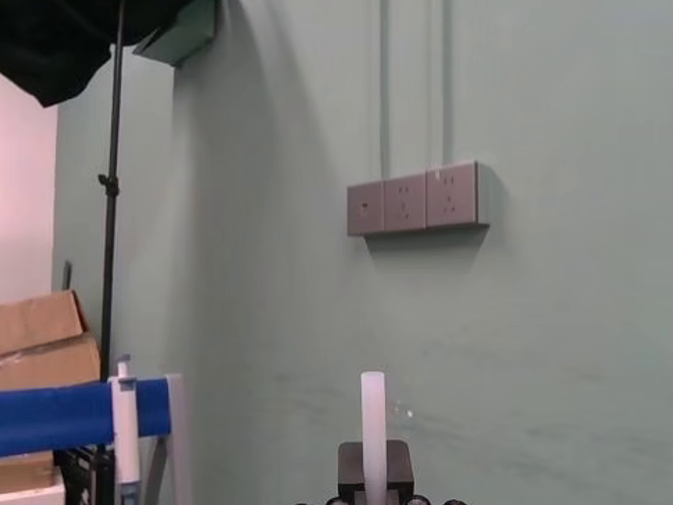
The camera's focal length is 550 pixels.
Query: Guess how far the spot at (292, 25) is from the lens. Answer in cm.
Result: 114.9 cm or so.
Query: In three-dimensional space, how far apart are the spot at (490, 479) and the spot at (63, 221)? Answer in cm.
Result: Approximately 217.7 cm.
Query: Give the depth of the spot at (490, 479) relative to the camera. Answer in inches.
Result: It's 29.5 in away.
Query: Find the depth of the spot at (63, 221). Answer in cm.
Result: I'd say 236.1 cm.
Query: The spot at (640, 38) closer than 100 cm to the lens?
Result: yes
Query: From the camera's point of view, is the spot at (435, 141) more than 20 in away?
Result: yes
